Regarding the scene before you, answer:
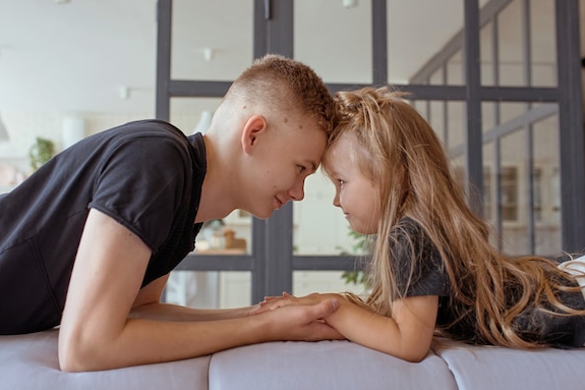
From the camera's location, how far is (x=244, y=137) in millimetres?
1229

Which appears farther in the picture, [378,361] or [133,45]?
[133,45]

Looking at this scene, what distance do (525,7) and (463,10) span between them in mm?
325

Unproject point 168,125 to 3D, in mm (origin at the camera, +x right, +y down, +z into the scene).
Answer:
(-240, -134, 1147)

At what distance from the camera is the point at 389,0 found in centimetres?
239

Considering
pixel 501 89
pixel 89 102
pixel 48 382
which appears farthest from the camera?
pixel 89 102

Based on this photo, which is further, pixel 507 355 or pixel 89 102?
pixel 89 102

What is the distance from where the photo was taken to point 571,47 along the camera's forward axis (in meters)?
2.44

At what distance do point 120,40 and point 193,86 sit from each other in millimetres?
2675

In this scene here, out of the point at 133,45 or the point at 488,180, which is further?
the point at 133,45

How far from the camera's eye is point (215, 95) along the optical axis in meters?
2.35

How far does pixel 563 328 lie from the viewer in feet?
3.63

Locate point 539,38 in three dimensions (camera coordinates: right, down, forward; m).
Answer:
(1.04, -0.66, 2.50)

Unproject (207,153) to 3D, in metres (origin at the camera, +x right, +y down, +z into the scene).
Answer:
(-0.19, -0.09, 1.29)

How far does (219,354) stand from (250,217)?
4.72ft

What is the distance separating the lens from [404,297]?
1097mm

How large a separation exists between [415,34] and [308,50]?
451 mm

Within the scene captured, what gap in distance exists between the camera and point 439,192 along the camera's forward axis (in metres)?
1.26

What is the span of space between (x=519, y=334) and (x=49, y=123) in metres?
7.48

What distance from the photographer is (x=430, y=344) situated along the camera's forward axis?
3.60ft

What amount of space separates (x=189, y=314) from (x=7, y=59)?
16.0 ft

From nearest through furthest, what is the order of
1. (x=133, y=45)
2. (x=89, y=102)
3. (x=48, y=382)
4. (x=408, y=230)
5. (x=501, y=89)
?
1. (x=48, y=382)
2. (x=408, y=230)
3. (x=501, y=89)
4. (x=133, y=45)
5. (x=89, y=102)

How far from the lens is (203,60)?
2.35 meters
